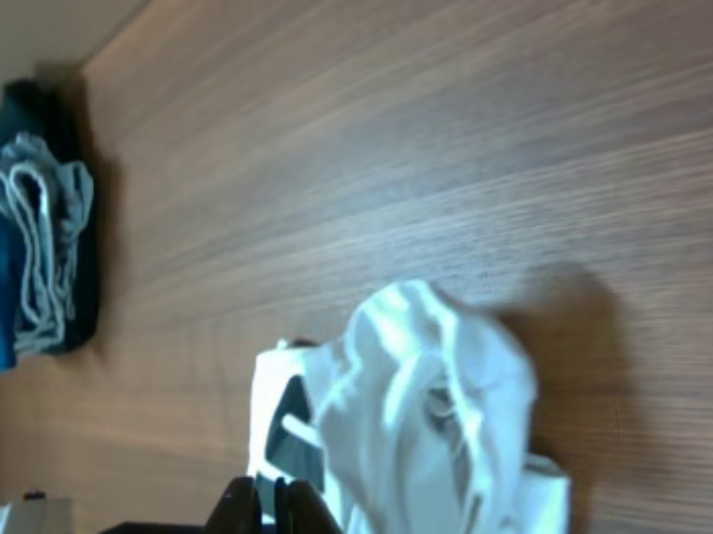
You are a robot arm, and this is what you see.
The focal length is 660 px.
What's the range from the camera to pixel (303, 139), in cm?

41.3 centimeters or so.

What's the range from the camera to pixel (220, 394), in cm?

48.0 centimeters or so.

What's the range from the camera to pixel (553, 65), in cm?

30.0 centimeters or so.

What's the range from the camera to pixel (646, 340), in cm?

27.5 centimeters or so.

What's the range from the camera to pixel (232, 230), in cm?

46.6 centimeters or so.

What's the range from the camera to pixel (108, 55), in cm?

60.2 centimeters or so.

